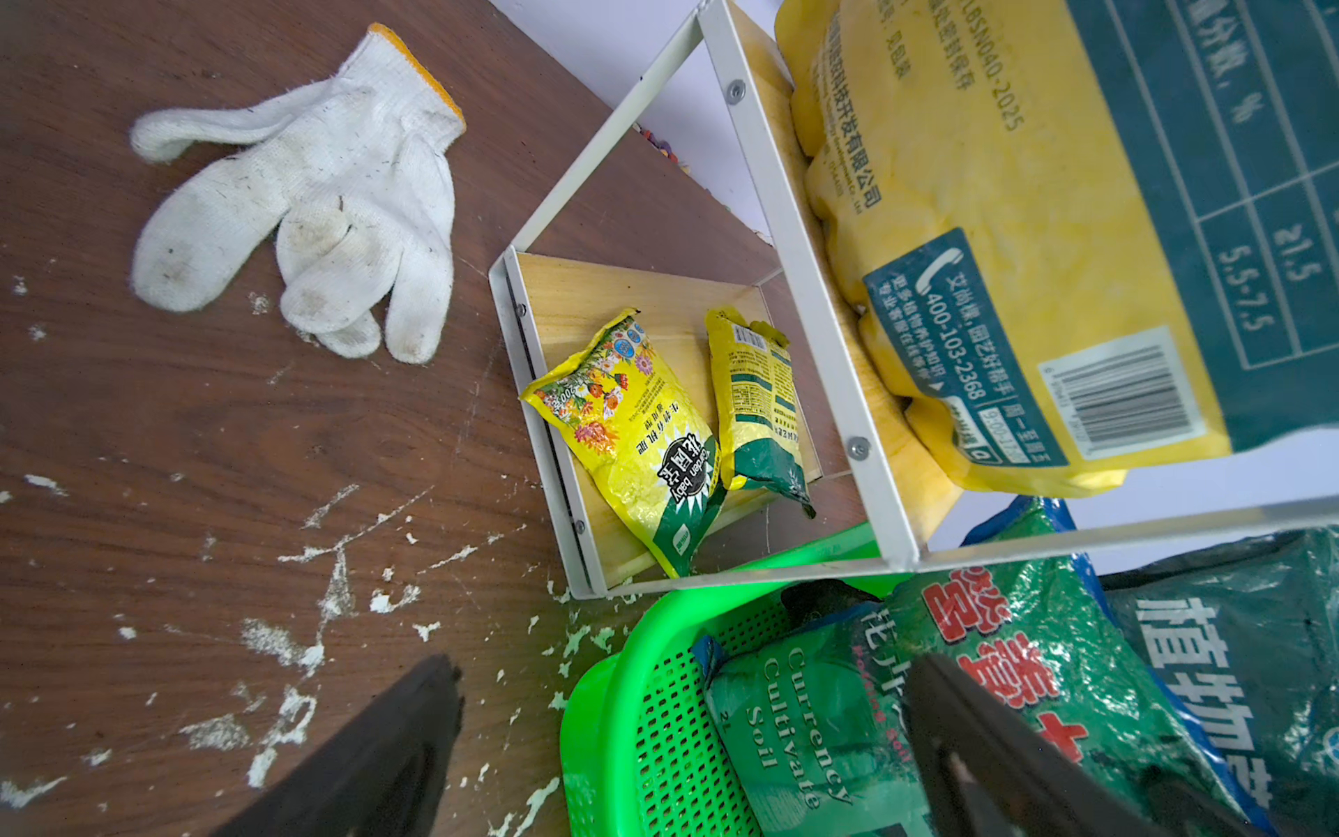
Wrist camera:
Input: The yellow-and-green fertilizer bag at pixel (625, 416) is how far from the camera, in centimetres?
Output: 27.7 cm.
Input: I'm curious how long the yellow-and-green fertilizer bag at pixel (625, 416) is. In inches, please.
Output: 5.3 in.
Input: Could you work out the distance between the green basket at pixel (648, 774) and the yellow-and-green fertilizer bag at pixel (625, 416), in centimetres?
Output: 19.7 cm.
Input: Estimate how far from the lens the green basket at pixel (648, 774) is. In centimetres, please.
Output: 27.5 cm.
